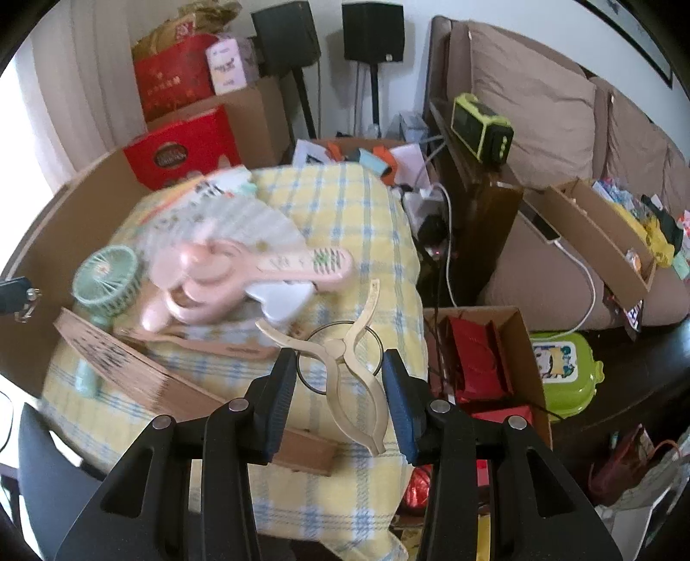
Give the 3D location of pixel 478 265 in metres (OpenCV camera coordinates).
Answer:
(0.256, -0.038, 0.436)

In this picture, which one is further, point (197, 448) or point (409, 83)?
point (409, 83)

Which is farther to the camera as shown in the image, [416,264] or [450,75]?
[450,75]

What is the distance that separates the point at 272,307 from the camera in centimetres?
17.6

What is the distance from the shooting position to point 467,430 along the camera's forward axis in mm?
63

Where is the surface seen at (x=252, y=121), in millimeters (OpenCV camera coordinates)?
(-226, -434, 577)

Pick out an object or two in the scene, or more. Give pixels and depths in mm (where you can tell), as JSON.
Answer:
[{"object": "yellow checked cloth", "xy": [345, 206], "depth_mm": 274}, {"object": "beige plastic clip", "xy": [352, 376]}]

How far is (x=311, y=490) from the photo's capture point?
120 millimetres

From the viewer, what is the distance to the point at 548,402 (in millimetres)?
366

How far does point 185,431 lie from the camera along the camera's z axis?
6.6 cm

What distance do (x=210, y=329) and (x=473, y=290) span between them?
0.474 m

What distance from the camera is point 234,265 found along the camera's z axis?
187mm

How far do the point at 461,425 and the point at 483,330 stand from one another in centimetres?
43.5

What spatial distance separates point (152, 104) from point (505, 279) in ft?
3.212

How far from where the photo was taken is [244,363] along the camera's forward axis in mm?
175

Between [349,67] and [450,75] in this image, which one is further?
[349,67]

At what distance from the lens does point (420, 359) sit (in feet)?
0.606

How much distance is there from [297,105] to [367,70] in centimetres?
29.3
